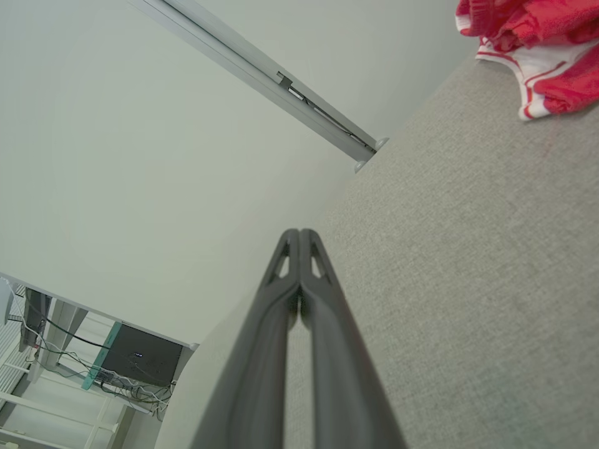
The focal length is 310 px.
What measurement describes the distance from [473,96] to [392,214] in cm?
12.6

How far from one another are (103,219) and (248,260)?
15.67 inches

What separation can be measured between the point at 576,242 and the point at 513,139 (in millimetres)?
90

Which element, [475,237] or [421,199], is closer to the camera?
[475,237]

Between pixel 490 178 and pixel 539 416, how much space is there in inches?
5.44

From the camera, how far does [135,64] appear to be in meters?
0.570

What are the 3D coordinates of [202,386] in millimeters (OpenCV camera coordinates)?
(-150, 251, 470)

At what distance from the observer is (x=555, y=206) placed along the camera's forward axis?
155 mm

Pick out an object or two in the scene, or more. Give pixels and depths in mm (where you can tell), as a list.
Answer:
- dark box (142, 359): 1926 mm
- garment (554, 44)

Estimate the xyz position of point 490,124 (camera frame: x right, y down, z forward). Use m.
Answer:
(0.144, -0.076, 0.223)

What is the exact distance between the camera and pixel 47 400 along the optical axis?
228.8 centimetres

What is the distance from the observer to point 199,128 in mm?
643

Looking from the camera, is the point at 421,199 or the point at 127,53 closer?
the point at 421,199

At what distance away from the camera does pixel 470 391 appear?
0.486 ft

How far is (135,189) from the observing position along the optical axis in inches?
29.26

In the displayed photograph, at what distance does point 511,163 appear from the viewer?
0.190 metres

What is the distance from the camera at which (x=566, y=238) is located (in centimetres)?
14.3

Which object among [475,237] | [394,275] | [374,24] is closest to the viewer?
[475,237]
